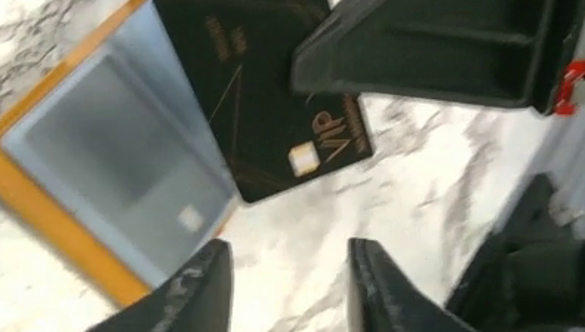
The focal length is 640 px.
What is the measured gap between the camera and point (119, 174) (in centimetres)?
27.0

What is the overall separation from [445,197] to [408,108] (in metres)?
0.067

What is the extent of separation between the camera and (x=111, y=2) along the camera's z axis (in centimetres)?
29.0

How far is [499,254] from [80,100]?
0.318 metres

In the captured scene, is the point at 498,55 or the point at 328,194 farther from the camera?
the point at 328,194

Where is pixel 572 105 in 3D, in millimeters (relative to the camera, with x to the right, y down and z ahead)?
(93, -20, 207)

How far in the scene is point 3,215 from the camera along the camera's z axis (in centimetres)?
25.0

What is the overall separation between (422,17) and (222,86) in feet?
0.229

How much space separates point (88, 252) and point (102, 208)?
19 mm

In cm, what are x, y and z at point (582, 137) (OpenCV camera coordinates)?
(26.8, -2.7, 57.8)

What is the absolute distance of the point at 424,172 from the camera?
422 millimetres

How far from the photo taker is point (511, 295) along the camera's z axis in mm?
445

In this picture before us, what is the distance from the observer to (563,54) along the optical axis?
198 mm

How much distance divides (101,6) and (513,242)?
33.1 cm

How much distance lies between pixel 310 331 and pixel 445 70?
17.8 cm

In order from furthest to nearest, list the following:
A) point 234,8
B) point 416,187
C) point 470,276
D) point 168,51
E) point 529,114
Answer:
point 529,114, point 470,276, point 416,187, point 168,51, point 234,8

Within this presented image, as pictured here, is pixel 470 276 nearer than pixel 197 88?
No

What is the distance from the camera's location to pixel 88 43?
278mm

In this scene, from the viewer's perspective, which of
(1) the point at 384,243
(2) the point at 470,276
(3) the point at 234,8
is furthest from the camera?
(2) the point at 470,276

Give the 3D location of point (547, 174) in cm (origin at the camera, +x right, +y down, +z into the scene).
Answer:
(21.1, 0.7, 52.0)

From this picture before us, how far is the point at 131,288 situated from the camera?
0.894ft

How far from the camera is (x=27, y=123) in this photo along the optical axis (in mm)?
254

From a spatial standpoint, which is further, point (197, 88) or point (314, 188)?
point (314, 188)
